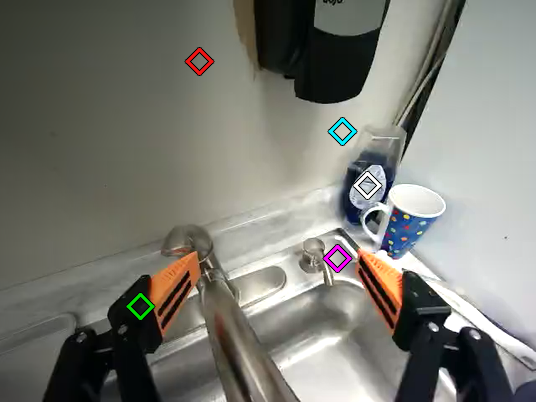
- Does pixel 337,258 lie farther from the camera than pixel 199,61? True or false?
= true
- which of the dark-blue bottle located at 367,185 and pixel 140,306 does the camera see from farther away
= dark-blue bottle located at 367,185
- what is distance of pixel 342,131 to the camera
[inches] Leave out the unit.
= 15.0
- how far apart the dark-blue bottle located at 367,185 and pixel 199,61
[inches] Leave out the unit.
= 13.2
